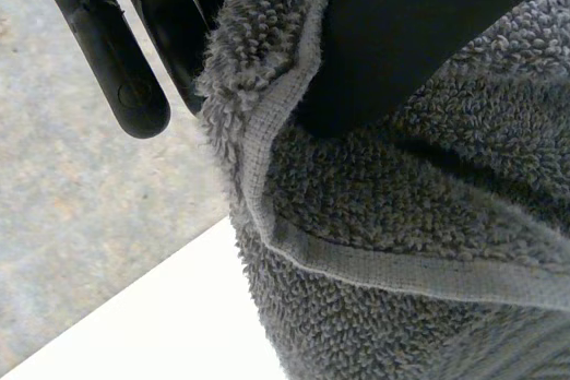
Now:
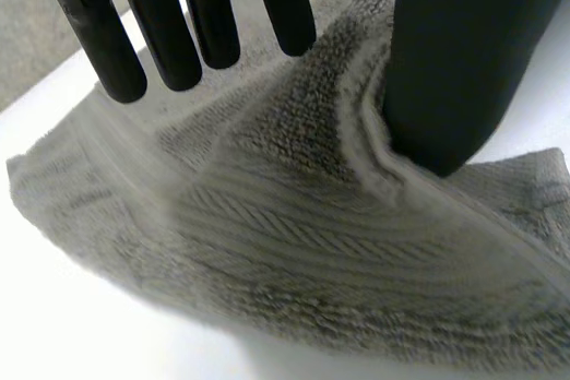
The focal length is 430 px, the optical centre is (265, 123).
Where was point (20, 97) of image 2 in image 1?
[80, 321]
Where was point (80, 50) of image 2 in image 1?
[146, 275]
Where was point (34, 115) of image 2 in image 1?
[90, 352]
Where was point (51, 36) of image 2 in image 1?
[122, 261]
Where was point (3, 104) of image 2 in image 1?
[63, 327]
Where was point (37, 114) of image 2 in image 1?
[94, 352]
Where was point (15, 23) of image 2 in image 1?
[92, 248]
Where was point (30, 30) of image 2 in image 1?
[104, 254]
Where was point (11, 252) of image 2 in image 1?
out of view
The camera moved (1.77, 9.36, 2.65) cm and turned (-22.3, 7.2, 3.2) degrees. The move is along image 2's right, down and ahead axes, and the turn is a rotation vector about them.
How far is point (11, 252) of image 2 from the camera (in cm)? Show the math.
In image 1: out of view, so can't triangulate
Depth ~ 34.1 cm
